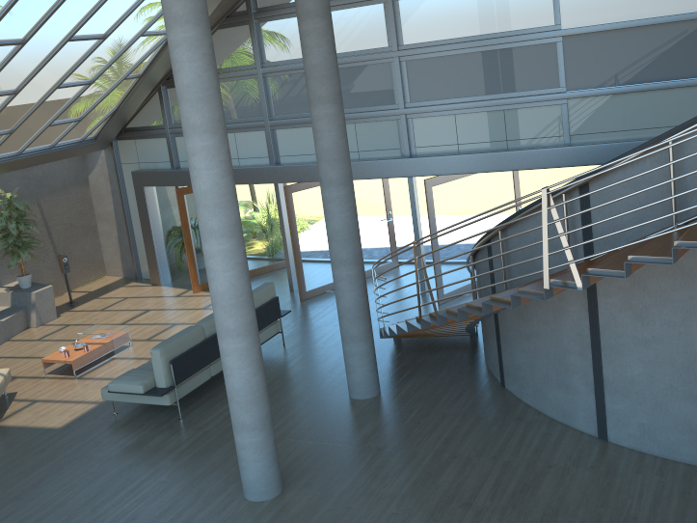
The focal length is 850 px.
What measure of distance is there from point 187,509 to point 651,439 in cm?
437

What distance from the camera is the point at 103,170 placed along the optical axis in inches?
683

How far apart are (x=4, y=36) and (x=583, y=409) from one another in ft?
26.3

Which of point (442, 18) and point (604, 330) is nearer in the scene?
point (604, 330)

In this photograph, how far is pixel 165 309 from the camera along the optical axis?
1508 centimetres

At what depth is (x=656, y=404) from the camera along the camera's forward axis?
308 inches

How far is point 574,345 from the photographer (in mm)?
8418

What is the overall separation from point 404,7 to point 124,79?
4.85m

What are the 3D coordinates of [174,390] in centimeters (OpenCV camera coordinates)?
(-204, 151, 1014)

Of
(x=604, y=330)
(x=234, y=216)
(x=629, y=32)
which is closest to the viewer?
(x=234, y=216)

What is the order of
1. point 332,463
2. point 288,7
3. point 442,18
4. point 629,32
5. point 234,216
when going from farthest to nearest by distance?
point 288,7, point 442,18, point 629,32, point 332,463, point 234,216

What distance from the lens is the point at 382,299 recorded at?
1393cm

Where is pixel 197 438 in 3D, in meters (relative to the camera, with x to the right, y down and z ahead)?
(-1.70, 1.98, 9.67)

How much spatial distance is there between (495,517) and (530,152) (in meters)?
6.34

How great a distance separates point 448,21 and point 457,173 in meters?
2.24

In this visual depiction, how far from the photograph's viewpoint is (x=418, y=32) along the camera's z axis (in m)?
12.7

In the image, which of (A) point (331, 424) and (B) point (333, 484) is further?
(A) point (331, 424)

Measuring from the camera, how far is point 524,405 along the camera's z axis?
938 cm

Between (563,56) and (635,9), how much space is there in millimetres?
1129

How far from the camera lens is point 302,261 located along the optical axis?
47.1 ft

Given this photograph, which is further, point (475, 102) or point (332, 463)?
point (475, 102)

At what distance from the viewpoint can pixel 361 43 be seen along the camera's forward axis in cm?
1320

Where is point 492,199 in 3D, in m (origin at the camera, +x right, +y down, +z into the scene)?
(2.34, -1.01, 13.89)
